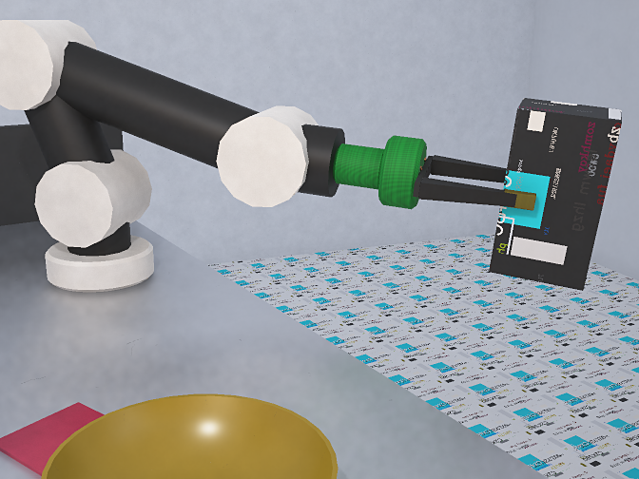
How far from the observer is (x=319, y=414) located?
0.569 meters

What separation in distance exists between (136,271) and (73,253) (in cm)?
7.5

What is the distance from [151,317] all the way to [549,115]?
1.401 ft

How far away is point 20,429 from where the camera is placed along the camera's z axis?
0.533 meters

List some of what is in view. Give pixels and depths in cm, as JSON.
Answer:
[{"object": "box", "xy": [563, 186], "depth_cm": 70.8}]

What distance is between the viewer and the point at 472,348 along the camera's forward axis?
2854 mm

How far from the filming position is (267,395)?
596mm

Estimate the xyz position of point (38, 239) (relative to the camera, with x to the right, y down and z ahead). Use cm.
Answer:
(-38.8, 0.1, 101.4)

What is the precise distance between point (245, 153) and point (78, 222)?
206 millimetres

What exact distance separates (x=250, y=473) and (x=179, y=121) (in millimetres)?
413

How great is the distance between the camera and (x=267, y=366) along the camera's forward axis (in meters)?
0.647

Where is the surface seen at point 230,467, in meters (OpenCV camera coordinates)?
(-0.058, 0.149, 0.488)

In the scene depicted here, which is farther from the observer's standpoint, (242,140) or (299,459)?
(242,140)

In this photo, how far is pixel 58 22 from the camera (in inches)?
32.32

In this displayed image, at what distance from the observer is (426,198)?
721mm

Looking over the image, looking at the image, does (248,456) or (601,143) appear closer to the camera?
(248,456)

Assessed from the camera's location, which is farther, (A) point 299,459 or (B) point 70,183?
(B) point 70,183

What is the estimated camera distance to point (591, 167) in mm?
694
